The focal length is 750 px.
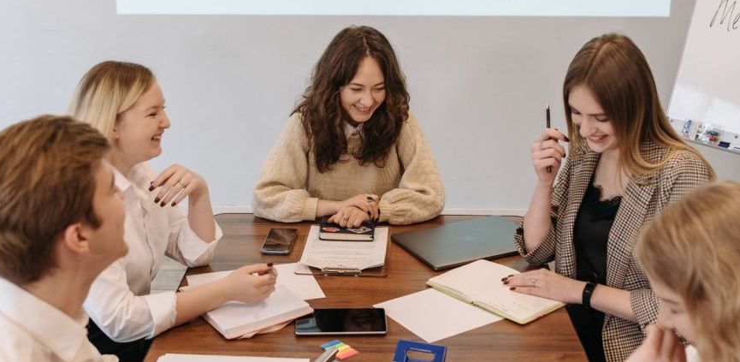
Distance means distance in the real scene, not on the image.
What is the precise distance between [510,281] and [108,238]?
90cm

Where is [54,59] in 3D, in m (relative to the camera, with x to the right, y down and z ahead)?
(-1.56, -0.60, 3.68)

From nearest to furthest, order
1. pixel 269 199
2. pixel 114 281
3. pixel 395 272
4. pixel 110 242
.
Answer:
pixel 110 242 < pixel 114 281 < pixel 395 272 < pixel 269 199

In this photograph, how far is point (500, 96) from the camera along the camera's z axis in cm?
364

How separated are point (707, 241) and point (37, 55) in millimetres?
3489

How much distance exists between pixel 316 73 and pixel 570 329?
115 centimetres

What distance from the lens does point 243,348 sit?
1.41m

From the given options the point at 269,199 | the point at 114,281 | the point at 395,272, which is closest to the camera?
the point at 114,281

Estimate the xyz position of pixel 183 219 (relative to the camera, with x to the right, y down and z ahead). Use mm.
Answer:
(-478, 99, 1905)

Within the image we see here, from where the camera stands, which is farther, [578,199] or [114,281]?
[578,199]

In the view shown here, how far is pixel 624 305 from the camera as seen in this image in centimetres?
158

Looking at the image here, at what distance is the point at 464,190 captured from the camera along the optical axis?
3815 mm

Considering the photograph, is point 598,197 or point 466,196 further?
point 466,196

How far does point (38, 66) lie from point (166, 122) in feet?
7.55

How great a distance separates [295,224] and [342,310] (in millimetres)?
597

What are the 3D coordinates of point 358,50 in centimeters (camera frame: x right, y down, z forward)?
(-4, -38, 218)

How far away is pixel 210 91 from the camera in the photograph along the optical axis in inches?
145

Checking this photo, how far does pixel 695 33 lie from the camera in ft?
8.88

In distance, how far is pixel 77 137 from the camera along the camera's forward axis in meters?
1.04

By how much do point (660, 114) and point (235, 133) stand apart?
2452mm

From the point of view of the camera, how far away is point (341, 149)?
7.39ft

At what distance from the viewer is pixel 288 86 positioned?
3.67m
